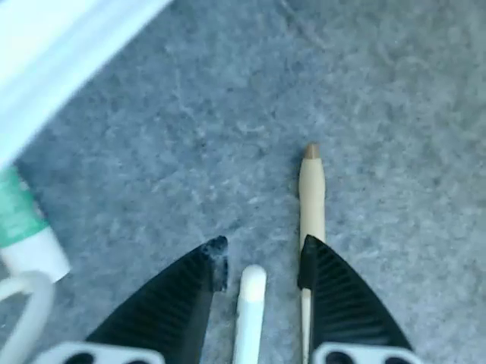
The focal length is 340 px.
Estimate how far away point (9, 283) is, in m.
0.149
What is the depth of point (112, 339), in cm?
7.9
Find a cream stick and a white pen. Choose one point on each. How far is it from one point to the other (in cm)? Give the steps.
Cream stick: at (311, 190), depth ≈ 15.1 cm
White pen: at (250, 304), depth ≈ 15.5 cm
Difference in the image plane ≈ 5.8 cm
Depth difference = 15.5 − 15.1 = 0.4 cm
Total distance = √(difference in the image plane² + depth difference²) = √(5.8² + 0.4²) = 5.8 cm
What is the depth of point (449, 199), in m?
0.157
